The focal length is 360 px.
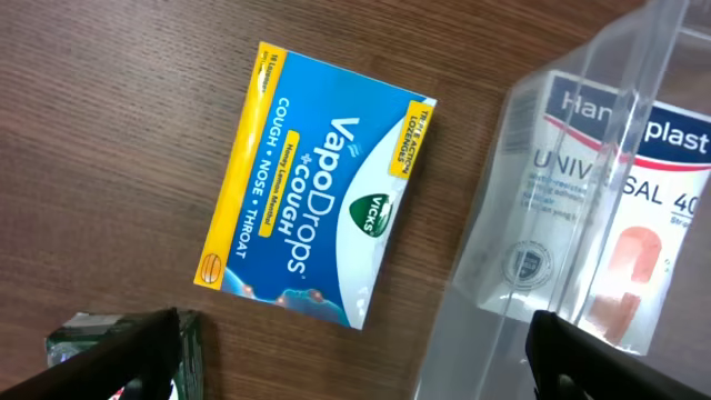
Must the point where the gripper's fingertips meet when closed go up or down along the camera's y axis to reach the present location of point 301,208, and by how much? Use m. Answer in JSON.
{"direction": "up", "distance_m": 0.030}

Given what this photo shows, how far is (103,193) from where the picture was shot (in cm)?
18.1

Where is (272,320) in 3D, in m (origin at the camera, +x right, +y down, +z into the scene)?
(-0.045, 0.064, 0.193)

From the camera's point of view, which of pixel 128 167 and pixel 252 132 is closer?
pixel 252 132

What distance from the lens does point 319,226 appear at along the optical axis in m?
0.158

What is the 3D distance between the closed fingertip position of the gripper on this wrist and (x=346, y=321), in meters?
0.076

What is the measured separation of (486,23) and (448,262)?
127mm

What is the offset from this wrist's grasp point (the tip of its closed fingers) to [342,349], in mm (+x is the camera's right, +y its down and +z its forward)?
(-7, 48, 102)

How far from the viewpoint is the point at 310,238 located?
159 mm

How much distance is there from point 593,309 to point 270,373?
163 millimetres

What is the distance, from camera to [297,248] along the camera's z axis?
160 mm

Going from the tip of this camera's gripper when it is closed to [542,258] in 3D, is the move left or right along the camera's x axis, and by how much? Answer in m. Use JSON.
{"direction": "right", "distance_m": 0.080}

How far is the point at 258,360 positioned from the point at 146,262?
0.079 meters

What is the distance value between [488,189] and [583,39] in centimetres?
9.7

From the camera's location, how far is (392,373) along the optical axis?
0.659 feet

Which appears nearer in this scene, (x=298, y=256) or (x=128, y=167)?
(x=298, y=256)

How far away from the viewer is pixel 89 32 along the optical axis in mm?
174

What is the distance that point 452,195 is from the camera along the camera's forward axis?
19.3cm

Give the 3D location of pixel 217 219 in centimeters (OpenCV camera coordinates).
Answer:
(-6.1, 0.8, 15.7)

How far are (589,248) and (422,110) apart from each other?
0.304 feet

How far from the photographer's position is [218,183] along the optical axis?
7.25 inches

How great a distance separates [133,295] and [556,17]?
0.869 feet

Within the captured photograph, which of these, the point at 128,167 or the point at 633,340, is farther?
the point at 128,167

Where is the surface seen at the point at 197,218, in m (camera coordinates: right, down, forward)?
(-0.082, 0.009, 0.185)

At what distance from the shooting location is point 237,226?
157 mm
